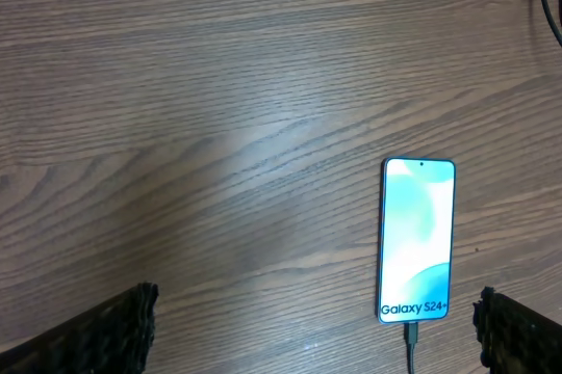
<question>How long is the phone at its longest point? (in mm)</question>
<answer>156</answer>
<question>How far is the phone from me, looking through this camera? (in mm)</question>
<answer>321</answer>
